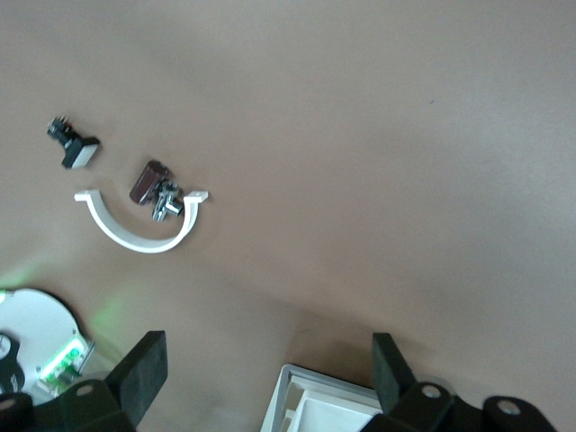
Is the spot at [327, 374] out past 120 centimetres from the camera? No.
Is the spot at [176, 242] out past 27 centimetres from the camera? Yes.
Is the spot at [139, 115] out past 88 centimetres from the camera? No.
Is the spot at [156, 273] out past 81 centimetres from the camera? No.
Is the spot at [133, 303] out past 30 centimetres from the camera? Yes.
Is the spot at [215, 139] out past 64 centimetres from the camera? No.
